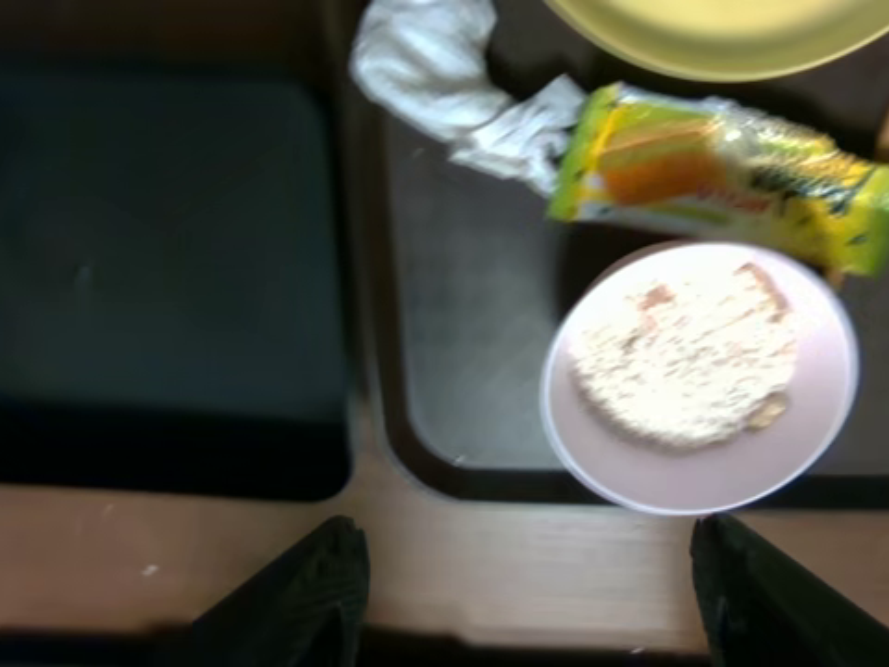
1. If you spun the picture half a turn, which of the rice scraps at (676,362) or the yellow-green wrapper at (732,169) would sit lower in the frame?
the yellow-green wrapper
2. If you read the photo like a line of Hebrew text, does the rice scraps at (676,362) come after or before the middle?
before
3. The rice scraps at (676,362) never gets reached by a sideways scan starting at the image centre if the scan goes which way, left or right?
left
